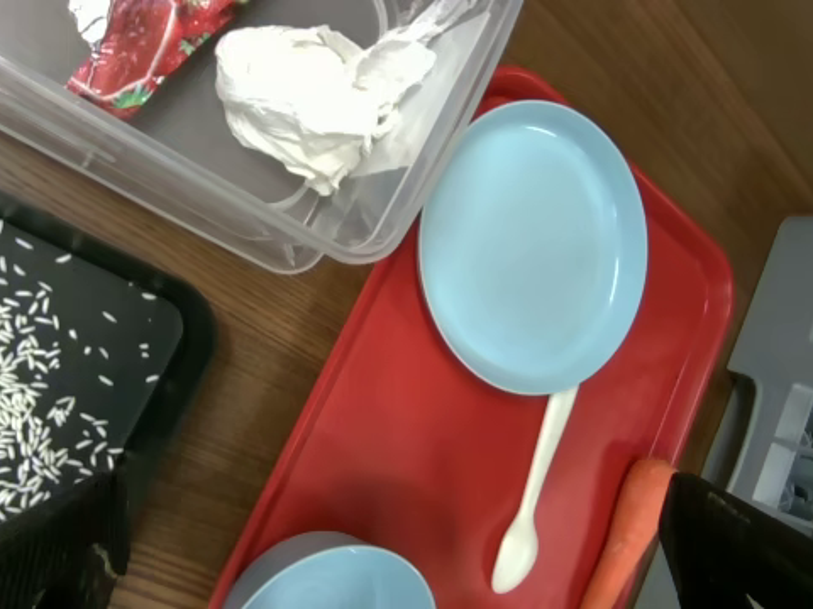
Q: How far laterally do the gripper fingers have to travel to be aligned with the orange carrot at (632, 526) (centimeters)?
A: 16.9 right
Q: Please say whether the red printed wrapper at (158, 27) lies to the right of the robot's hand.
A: No.
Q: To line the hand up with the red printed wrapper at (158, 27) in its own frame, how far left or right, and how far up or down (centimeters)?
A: 10.8 left / 7.7 up
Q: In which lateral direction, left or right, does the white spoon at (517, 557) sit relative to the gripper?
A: right
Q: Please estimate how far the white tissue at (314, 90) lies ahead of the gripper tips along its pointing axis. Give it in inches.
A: 7.4
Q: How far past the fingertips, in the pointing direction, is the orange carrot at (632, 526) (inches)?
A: 8.5
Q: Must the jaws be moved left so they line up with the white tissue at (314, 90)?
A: Yes.
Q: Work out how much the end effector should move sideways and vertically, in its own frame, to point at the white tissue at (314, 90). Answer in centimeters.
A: 3.7 left / 5.1 up
